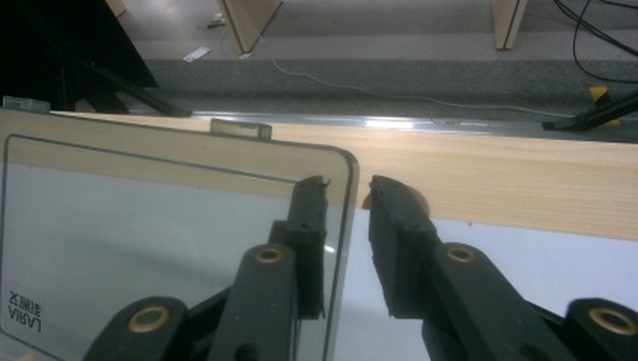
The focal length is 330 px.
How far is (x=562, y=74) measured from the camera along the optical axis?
1223 millimetres

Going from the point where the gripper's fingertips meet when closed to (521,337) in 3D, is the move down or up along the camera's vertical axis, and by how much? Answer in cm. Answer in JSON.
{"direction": "down", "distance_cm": 1.7}

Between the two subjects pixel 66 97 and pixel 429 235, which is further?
pixel 66 97

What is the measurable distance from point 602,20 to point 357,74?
1.036m

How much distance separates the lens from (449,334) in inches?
2.56

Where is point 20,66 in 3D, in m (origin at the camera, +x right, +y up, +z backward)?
(-1.032, 0.394, -1.126)

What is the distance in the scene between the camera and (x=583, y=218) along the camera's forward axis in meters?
0.219

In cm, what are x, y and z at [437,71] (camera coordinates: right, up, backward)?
(49.1, 45.4, -135.5)

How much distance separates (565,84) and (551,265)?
4.360ft

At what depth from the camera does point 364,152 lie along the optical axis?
28.7 cm

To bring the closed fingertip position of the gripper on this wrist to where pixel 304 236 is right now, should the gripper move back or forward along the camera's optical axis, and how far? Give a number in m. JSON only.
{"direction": "back", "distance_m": 0.038}

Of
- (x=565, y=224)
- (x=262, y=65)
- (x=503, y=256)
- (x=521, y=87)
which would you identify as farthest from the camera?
(x=262, y=65)

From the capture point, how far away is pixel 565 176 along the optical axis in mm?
240

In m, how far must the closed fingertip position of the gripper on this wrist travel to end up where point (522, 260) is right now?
0.138

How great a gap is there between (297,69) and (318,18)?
46.4 cm

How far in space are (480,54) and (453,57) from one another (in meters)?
0.110

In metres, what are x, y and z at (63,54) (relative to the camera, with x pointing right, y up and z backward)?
(-0.923, 0.456, -1.176)

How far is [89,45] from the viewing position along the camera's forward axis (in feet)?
3.964

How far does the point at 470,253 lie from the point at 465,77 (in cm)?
142.2

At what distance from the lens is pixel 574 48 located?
1.286 m

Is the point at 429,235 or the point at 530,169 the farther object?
the point at 530,169

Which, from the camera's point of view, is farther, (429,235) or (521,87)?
(521,87)

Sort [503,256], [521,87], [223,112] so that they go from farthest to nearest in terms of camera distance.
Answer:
[223,112] > [521,87] > [503,256]

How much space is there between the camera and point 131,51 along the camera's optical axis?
4.169 feet

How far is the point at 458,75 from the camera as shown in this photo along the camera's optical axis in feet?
4.321

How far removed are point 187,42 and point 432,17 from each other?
1.342 m

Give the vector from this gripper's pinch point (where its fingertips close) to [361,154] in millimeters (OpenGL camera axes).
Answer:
(29, 30, -175)
